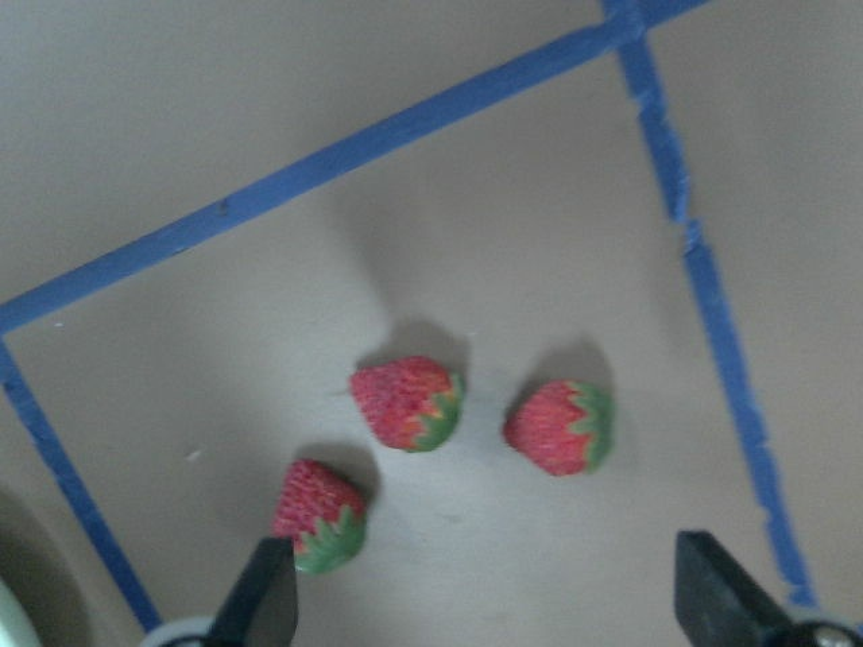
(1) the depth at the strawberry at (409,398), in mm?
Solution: 196 millimeters
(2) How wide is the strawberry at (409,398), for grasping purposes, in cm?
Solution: 3 centimeters
